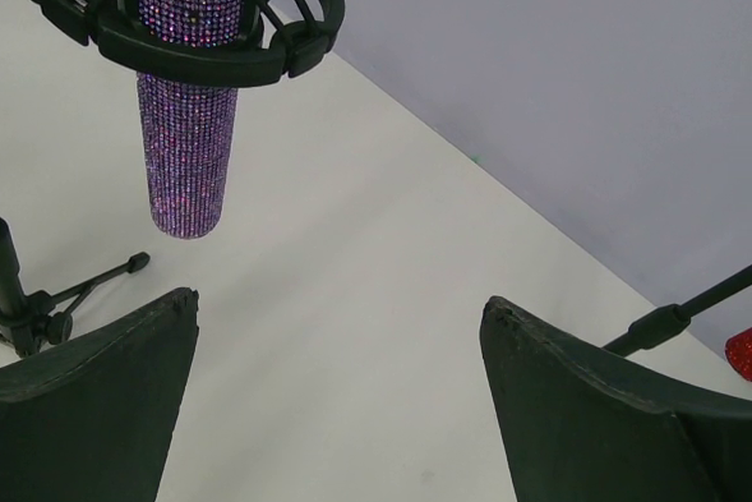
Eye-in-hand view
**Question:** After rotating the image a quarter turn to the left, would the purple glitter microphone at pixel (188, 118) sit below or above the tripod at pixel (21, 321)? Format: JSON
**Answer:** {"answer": "above"}

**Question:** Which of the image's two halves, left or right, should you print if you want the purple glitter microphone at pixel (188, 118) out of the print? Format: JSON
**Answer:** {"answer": "right"}

